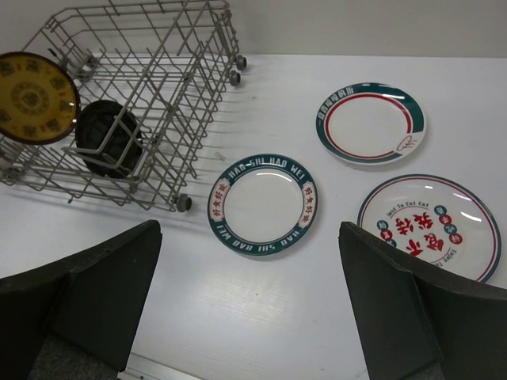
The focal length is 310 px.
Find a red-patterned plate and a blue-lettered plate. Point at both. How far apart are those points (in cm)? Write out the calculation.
Red-patterned plate: pixel (432, 226), depth: about 48.6 cm
Blue-lettered plate: pixel (264, 204), depth: about 56.4 cm
Difference across the image: about 26.5 cm
Depth difference = 56.4 - 48.6 = 7.8 cm
Total distance = sqrt(difference across the image^2 + depth difference^2) = sqrt(26.5^2 + 7.8^2) = 27.6 cm
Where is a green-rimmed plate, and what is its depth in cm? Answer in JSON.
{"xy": [371, 123], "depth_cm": 60.0}
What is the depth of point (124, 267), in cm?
11.1
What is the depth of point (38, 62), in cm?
50.7
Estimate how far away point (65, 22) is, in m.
0.801
